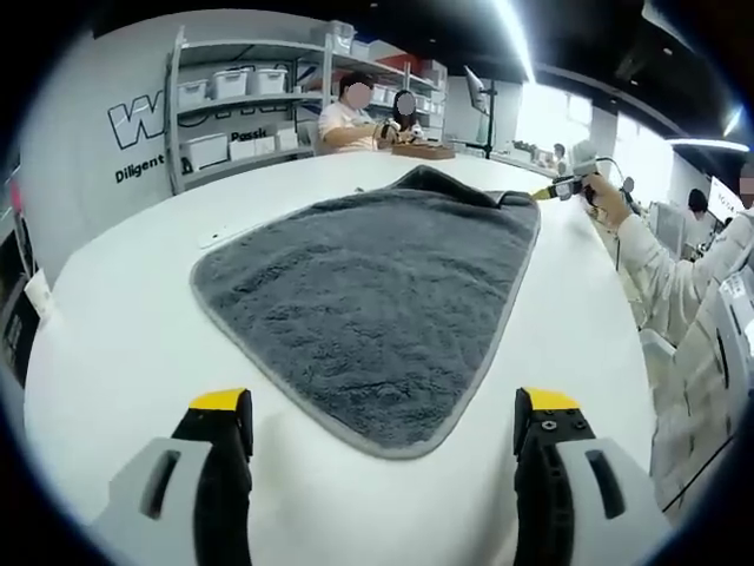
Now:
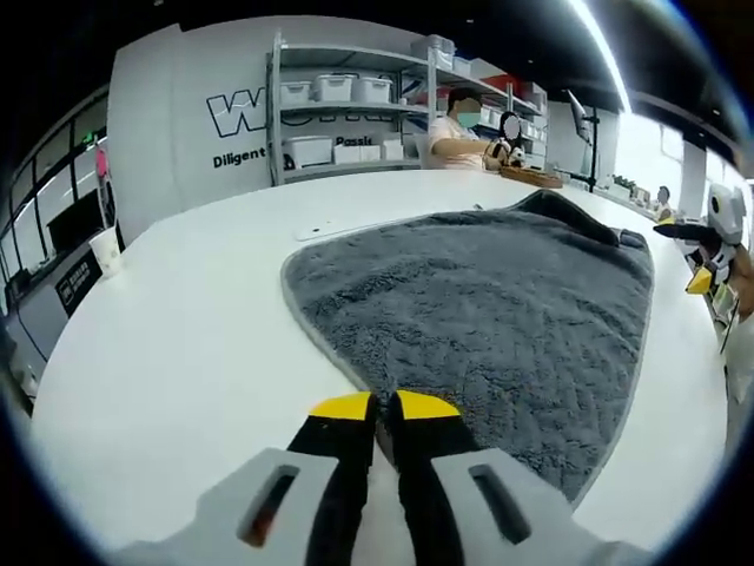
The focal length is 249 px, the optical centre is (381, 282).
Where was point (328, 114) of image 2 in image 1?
[223, 111]
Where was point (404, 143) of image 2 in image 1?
[298, 130]
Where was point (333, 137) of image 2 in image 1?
[229, 133]
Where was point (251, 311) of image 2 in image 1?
[174, 317]
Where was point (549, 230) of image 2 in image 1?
[425, 202]
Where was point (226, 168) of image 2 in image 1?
[128, 181]
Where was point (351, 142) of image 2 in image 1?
[246, 136]
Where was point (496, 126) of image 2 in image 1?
[390, 104]
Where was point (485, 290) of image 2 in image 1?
[355, 264]
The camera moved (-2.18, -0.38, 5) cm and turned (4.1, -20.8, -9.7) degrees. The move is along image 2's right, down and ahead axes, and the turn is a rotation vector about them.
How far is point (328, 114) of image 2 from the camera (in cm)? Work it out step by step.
Same point in image 1: (223, 111)
Lens distortion: too large to triangulate
Depth by eye ≈ 213.7 cm
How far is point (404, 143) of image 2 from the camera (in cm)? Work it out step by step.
Same point in image 1: (298, 130)
Lens distortion: too large to triangulate
Depth by eye ≈ 250.3 cm
